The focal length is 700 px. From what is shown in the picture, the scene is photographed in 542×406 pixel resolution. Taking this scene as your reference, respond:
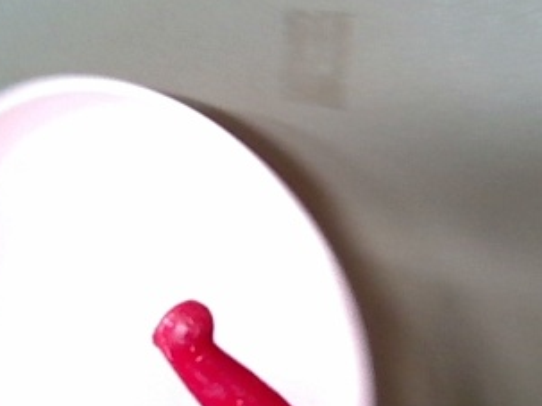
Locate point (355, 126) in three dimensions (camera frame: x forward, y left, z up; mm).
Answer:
(225, -27, 24)

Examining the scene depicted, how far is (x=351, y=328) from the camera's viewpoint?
217 millimetres

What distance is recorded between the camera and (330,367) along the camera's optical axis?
8.93 inches

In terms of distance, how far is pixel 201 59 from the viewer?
0.247m

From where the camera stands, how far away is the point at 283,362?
240 mm

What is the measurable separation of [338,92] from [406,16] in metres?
0.031

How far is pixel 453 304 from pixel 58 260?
156 mm

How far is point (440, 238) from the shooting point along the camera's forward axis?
8.55 inches

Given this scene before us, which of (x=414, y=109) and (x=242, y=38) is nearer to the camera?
(x=414, y=109)

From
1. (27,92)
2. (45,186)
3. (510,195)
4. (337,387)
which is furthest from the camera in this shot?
(45,186)

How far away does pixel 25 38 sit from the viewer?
0.921ft

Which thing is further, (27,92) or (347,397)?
(27,92)

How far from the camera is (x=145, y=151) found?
25.0 centimetres

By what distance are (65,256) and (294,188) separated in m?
0.100

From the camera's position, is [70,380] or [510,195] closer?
[510,195]

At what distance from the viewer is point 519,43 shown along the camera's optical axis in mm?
198

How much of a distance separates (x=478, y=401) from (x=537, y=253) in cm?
5.4

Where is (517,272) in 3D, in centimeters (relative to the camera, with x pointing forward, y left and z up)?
(20.7, -7.7, -2.1)

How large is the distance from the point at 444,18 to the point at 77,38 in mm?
136

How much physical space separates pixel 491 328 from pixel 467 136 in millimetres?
61

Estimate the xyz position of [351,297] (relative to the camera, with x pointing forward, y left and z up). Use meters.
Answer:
(0.216, -0.025, -0.030)

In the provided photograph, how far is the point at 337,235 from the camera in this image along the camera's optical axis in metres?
0.233

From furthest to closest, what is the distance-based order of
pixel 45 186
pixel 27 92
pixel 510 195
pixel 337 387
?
pixel 45 186 → pixel 27 92 → pixel 337 387 → pixel 510 195
